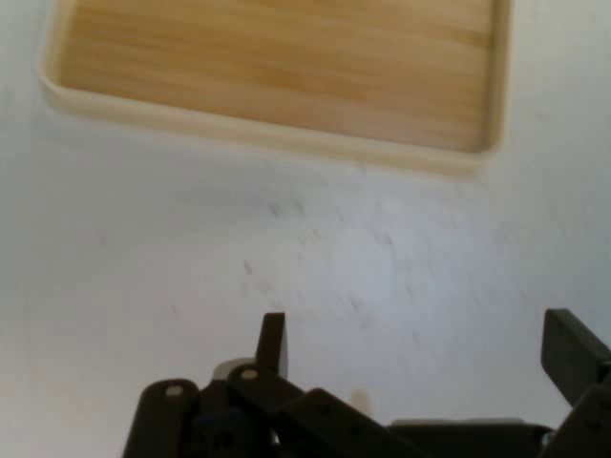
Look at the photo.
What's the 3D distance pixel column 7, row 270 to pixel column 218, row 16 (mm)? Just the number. 213
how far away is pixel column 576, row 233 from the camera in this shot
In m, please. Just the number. 0.378
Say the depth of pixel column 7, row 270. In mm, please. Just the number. 357
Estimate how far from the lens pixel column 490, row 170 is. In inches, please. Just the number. 15.1
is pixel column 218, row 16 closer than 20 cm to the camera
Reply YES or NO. NO
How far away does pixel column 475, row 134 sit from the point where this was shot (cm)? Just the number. 38.8
